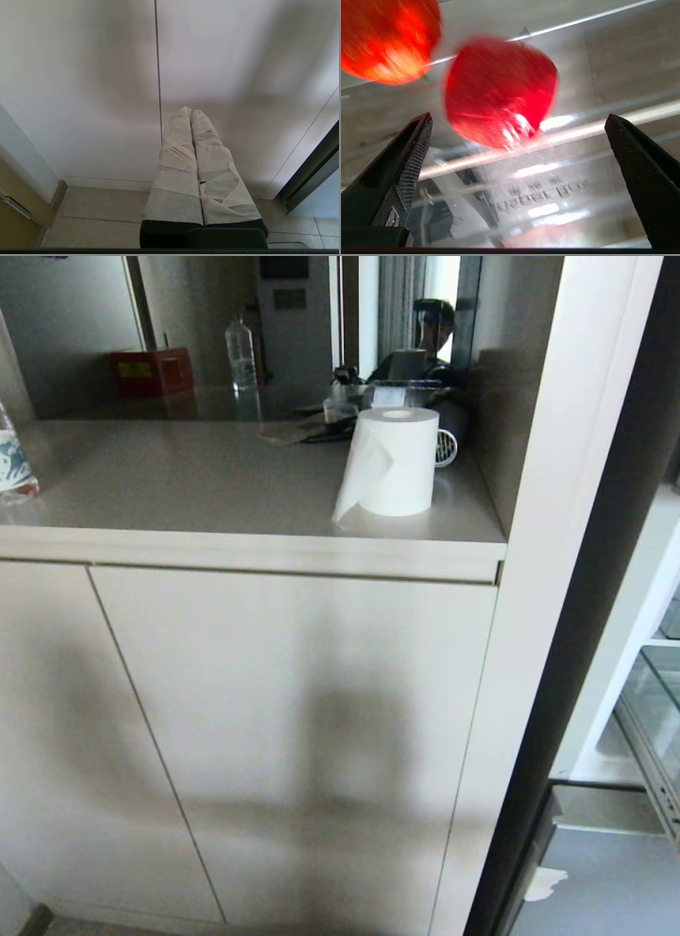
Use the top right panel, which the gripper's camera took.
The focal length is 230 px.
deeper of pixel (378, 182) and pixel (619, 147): pixel (619, 147)
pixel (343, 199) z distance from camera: 64mm
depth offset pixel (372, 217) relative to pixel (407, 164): -23mm
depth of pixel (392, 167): 79mm
